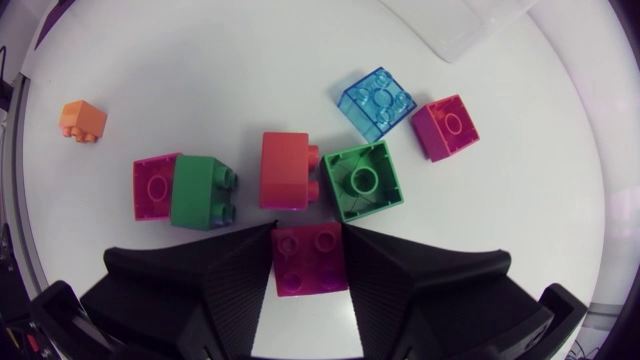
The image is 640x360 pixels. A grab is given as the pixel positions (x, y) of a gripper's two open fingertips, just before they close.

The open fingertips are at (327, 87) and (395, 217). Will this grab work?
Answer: No

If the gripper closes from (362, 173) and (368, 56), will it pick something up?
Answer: No

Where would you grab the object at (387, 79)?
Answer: [[357, 73], [459, 168]]

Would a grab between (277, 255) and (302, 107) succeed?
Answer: Yes

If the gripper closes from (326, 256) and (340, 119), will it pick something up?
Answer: Yes

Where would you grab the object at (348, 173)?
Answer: [[329, 133], [330, 242]]

